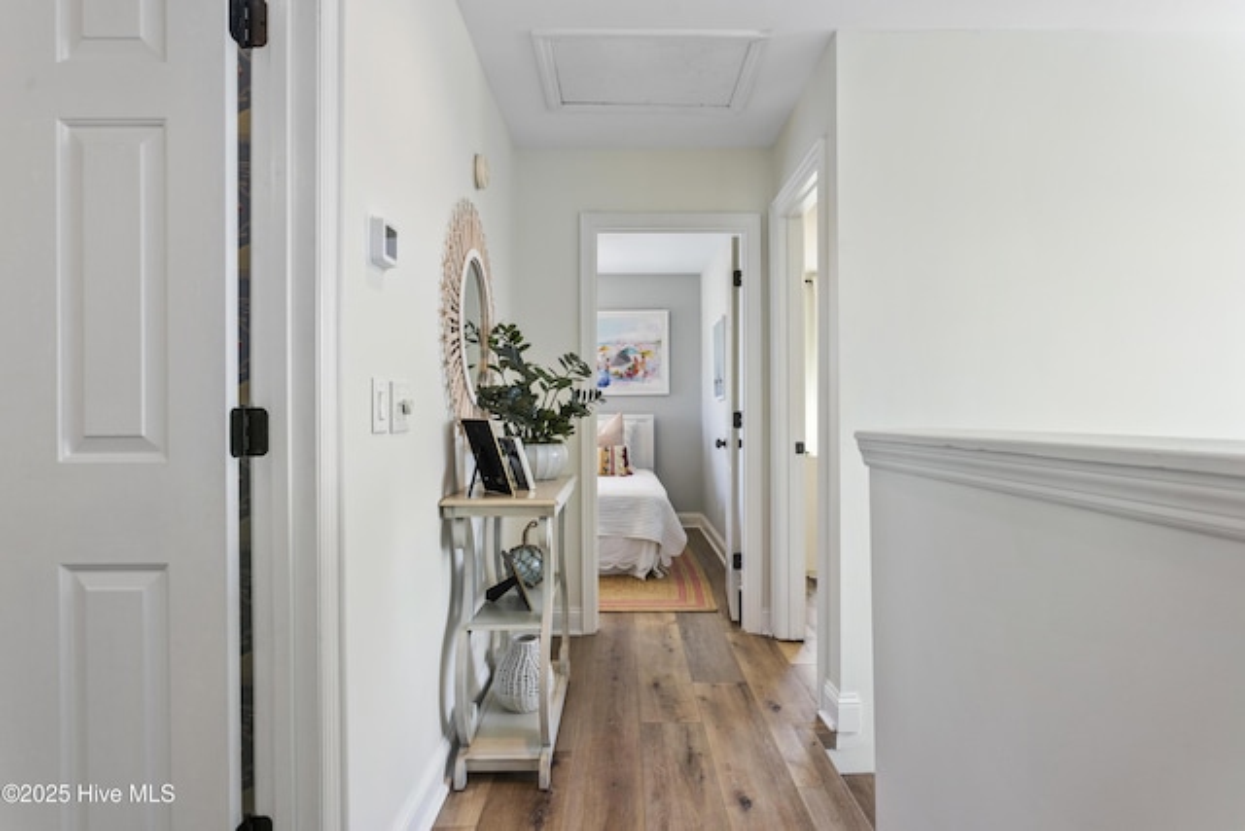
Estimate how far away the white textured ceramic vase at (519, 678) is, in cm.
220.7
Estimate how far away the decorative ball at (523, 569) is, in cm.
222.1
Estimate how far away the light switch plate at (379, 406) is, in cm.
145.9
